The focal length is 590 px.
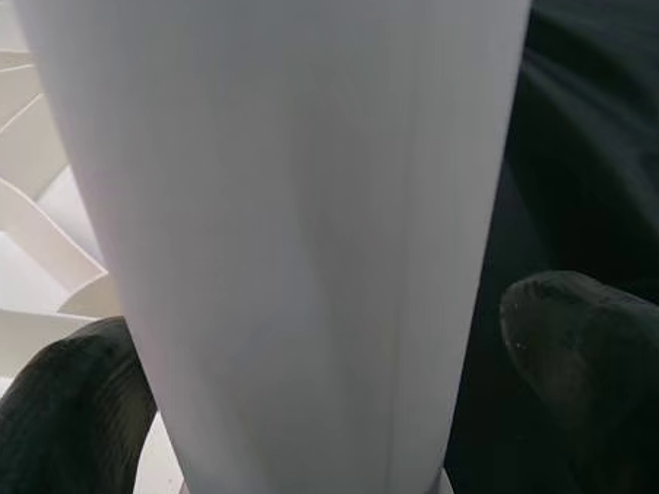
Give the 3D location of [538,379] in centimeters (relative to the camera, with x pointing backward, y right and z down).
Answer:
(-8.7, 3.0, 1.9)

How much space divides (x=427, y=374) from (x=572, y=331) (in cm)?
2.8

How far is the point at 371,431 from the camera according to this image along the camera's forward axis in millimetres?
65

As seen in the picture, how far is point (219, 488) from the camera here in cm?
7.4

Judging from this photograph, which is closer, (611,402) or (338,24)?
(338,24)

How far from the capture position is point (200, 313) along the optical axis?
0.057 m

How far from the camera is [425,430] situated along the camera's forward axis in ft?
0.234

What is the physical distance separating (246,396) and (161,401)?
16 millimetres

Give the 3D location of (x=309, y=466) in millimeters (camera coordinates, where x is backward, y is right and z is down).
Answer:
(-66, -2, 25)

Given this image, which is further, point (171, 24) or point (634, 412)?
point (634, 412)

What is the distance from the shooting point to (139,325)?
0.063 meters

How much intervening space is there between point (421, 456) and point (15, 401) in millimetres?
49

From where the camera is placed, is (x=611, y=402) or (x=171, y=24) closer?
(x=171, y=24)

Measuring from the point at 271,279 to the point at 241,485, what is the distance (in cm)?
3.2

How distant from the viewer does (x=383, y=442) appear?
6.7 centimetres

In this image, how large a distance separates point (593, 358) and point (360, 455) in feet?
0.109

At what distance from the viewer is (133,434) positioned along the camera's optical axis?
7.4 centimetres

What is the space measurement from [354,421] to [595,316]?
3.8cm

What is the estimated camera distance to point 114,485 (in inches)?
2.68

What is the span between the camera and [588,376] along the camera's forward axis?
0.077m

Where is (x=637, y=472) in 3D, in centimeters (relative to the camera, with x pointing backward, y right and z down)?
(-6.7, 3.4, 2.5)
